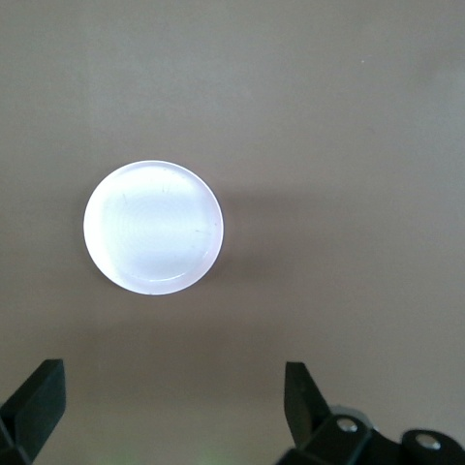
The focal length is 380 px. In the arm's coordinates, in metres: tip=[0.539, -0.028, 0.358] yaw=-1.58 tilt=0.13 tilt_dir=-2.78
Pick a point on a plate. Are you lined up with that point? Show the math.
Plate: at (153, 222)
Where the gripper would land: (181, 217)
Offset right in the image ≈ -0.037 m
Offset up in the image ≈ -0.006 m
Image right, in the arm's axes = (cos(yaw), sin(yaw)) = (cos(-1.58), sin(-1.58)) = (-0.009, -1.000)
Image up, in the arm's axes = (-sin(yaw), cos(yaw)) = (1.000, -0.009)
Move = offset right × image right + offset up × image up = -0.037 × (-0.009, -1.000) + (-0.006) × (1.000, -0.009) = (-0.006, 0.037) m
Target = tip + move = (0.539, -0.028) + (-0.006, 0.037) = (0.533, 0.009) m
Distance to move = √((-0.006)² + 0.037²) = 0.037 m
Lined up (within 0.02 m)? 0.037 ≥ 0.02, so no
